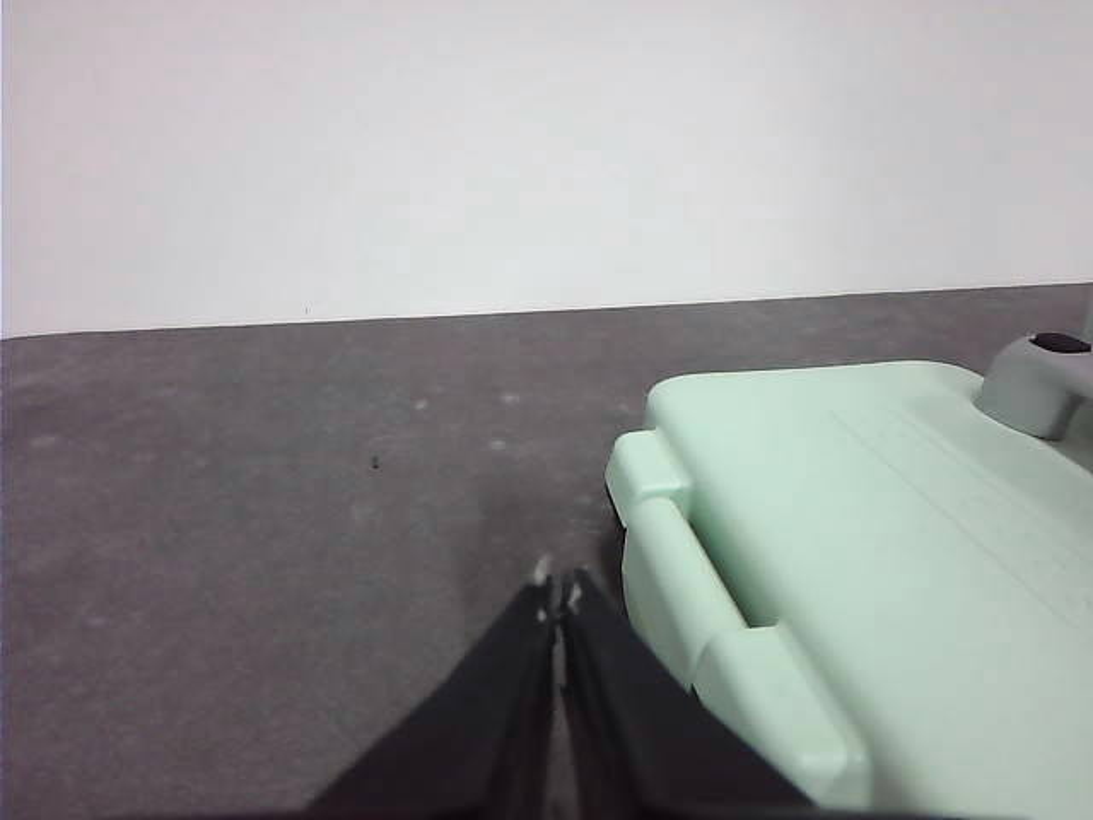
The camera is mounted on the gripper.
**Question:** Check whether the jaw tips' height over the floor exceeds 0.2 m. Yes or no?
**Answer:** No.

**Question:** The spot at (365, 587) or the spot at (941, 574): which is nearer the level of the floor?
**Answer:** It's the spot at (365, 587).

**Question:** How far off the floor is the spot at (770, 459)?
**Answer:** It's 0.088 m up.

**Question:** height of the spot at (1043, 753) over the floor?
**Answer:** It's 0.088 m up.

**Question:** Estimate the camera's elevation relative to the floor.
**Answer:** It's 0.230 m up.

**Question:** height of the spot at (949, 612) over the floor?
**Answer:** Its height is 0.089 m.

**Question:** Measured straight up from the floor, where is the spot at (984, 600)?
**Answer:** Its height is 0.089 m.

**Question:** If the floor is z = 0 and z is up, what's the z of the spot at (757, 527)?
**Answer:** It's 0.086 m up.

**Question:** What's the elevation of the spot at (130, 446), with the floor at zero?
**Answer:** It's 0.000 m up.

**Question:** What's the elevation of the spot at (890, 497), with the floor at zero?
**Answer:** Its height is 0.088 m.

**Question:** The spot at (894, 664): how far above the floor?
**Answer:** Its height is 0.088 m.

